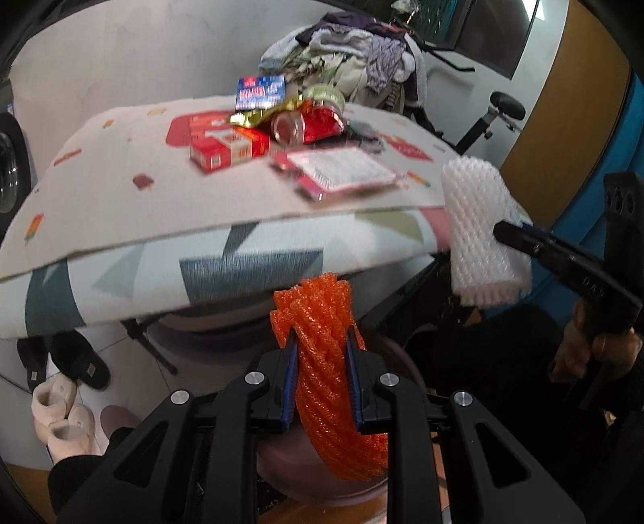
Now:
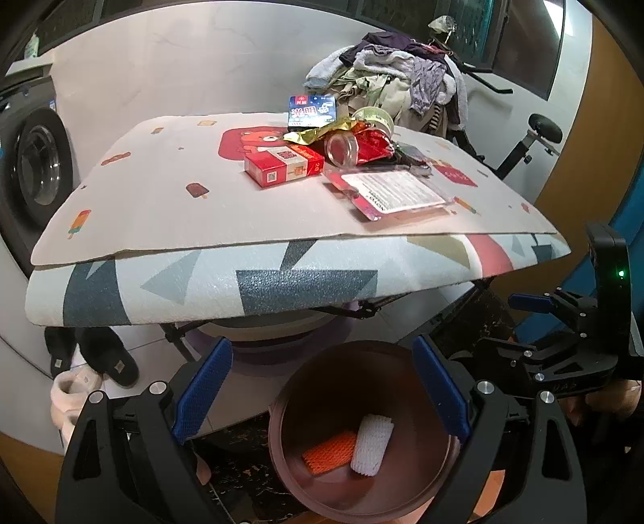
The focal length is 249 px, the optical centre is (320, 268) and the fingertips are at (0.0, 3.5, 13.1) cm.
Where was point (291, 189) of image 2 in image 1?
[236, 172]
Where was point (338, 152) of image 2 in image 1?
[284, 132]
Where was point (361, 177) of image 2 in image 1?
[308, 155]
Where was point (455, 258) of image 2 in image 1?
[406, 233]
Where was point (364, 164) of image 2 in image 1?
[312, 143]
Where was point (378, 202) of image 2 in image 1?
[324, 179]
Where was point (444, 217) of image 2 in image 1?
[395, 192]
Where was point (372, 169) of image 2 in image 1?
[320, 147]
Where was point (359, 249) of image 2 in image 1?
[304, 229]
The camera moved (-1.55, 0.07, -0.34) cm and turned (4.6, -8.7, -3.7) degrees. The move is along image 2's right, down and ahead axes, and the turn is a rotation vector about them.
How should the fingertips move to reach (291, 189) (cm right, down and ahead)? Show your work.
Same point in image 1: (236, 172)
Lens distortion: small
Corrected for the turn = (236, 172) rotated by (-4.6, 8.7, 3.7) degrees = (283, 194)
Parallax in x = 283 − 291 = -8 px, too small to triangulate
Estimated depth ≈ 27.9 cm
Right of the camera ≈ -3.3 cm
Down from the camera ≈ -9.2 cm
Offset = (right, down, depth) − fingertips = (-3.3, -9.2, 27.9) − (0.0, 3.5, 13.1) = (-3.3, -12.7, 14.8) cm
Between the fingers? no
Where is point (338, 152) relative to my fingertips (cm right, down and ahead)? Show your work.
Same point in image 1: (284, 132)
Lens distortion: too large to triangulate
Estimated depth ≈ 31.5 cm
Right of the camera ≈ 2.5 cm
Down from the camera ≈ -15.9 cm
Offset = (right, down, depth) − fingertips = (2.5, -15.9, 31.5) − (0.0, 3.5, 13.1) = (2.5, -19.4, 18.4) cm
Between the fingers? no
